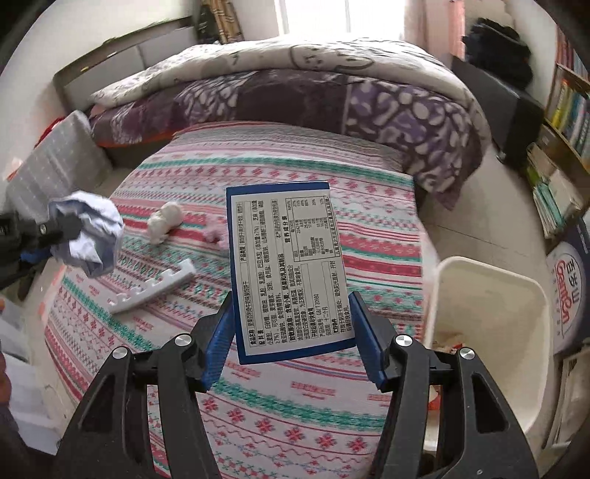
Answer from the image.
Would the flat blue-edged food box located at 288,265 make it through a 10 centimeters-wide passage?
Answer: Yes
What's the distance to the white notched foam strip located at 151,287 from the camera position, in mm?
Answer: Approximately 234 millimeters
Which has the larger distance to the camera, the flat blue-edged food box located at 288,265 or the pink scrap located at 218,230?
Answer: The pink scrap
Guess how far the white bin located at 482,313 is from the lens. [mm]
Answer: Approximately 270 millimeters
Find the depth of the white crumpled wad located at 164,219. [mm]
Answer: Approximately 278 millimeters
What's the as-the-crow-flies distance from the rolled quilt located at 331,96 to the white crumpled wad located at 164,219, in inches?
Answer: Approximately 15.3 inches
